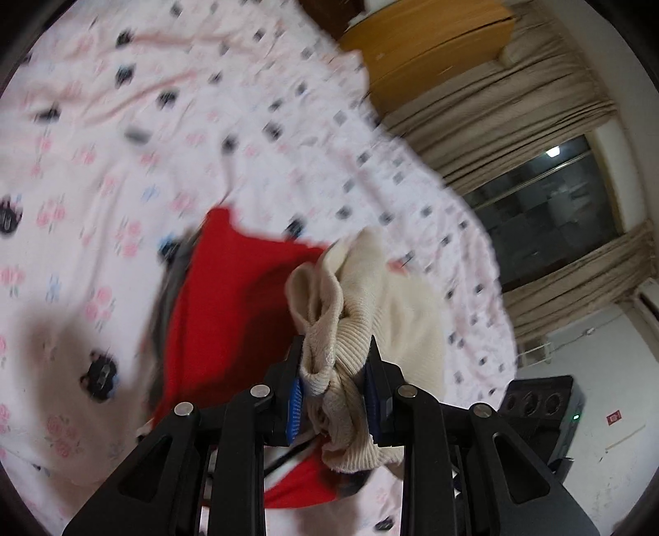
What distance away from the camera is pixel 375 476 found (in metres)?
0.26

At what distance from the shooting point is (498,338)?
814 mm

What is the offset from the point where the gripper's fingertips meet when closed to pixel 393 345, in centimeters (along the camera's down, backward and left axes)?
(0.3, -0.8, -3.7)

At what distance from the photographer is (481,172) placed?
1.52 meters

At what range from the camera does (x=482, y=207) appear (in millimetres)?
1736

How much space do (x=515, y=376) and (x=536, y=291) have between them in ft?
4.20

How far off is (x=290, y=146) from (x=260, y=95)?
13.5cm

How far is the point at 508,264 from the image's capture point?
5.912 feet

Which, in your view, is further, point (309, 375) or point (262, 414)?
point (309, 375)

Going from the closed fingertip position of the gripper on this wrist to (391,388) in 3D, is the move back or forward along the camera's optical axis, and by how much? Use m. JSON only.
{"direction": "back", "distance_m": 0.045}

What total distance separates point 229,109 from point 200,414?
0.38 meters

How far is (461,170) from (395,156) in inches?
49.66

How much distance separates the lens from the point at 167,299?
163mm

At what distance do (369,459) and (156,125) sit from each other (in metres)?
0.34

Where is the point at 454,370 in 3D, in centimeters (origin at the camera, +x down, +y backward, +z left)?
(25.5, -61.9, -35.1)

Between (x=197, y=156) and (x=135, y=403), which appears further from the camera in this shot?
(x=197, y=156)

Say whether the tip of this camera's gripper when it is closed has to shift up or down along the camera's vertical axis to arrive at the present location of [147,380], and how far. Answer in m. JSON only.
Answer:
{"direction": "down", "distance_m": 0.035}

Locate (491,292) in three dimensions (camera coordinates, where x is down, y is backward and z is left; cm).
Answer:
(4.6, -75.9, -56.4)

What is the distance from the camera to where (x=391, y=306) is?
152mm

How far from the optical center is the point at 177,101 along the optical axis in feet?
0.71

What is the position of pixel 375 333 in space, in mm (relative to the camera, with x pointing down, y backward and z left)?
(28, -130, -24)

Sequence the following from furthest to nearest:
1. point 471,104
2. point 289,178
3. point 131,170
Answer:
1. point 471,104
2. point 289,178
3. point 131,170

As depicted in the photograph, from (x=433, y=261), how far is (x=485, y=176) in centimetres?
136.4

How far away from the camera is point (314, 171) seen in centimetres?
44.4

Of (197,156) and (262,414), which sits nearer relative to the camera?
(262,414)

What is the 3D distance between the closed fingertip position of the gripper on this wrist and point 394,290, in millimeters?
59

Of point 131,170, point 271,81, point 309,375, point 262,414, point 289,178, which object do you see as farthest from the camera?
point 271,81
